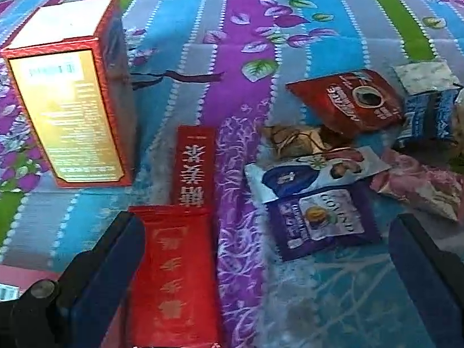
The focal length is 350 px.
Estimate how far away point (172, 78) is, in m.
0.38
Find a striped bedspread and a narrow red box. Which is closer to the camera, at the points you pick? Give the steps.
Striped bedspread: pixel (327, 12), depth: about 50.7 cm
Narrow red box: pixel (195, 168), depth: about 27.2 cm
Comparison: 27.2 < 50.7
Closer to the camera: narrow red box
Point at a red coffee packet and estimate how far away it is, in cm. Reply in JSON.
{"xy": [347, 101], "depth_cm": 34.2}
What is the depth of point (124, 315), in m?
0.18
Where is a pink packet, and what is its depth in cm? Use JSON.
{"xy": [423, 185], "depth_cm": 25.0}
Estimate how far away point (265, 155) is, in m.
0.28
